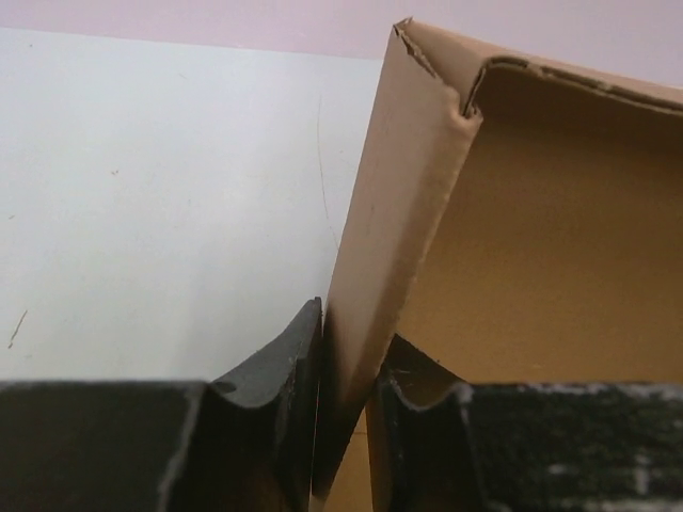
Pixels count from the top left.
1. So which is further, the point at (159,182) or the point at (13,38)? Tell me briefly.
The point at (13,38) is deeper.
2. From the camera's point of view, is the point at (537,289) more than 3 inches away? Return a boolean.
True
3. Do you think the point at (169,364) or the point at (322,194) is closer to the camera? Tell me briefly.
The nearer one is the point at (169,364).
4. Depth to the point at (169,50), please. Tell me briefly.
Approximately 18.7 inches.
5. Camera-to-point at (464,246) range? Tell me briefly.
The camera is 6.1 inches from the point at (464,246).
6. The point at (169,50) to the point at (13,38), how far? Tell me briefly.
~6.5 inches
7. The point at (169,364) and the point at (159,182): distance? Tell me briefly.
6.4 inches or so.
